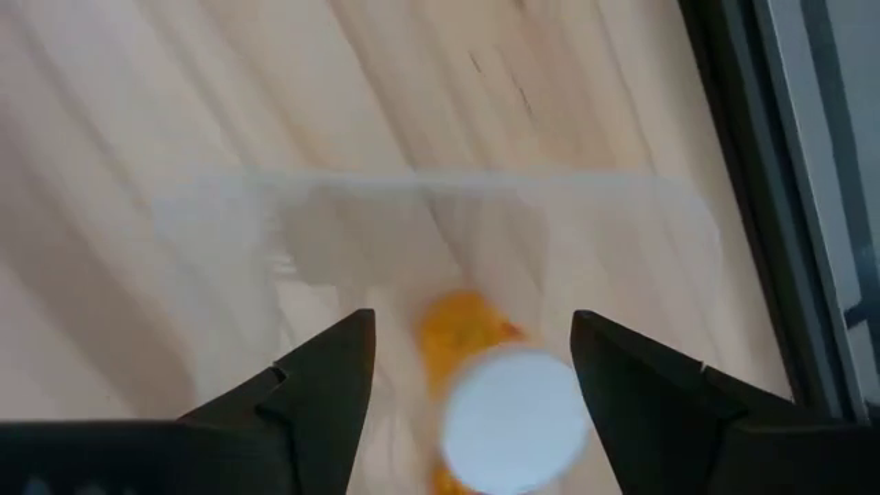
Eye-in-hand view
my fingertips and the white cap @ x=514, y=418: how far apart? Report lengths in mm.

around 47 millimeters

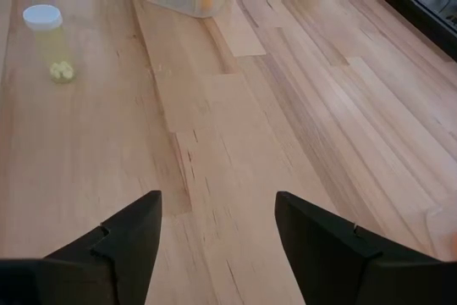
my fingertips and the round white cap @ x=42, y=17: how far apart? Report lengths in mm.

around 207 millimeters

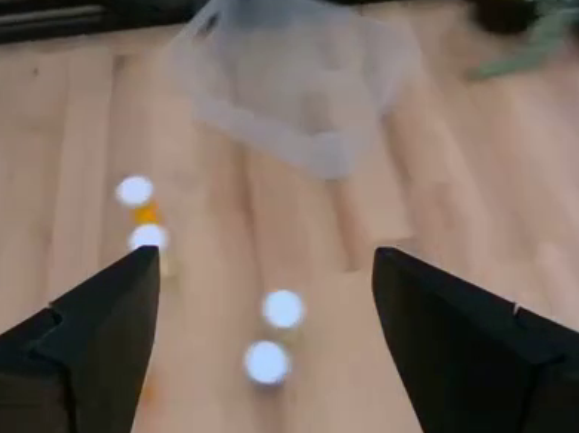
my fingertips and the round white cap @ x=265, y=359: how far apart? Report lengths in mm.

around 227 millimeters

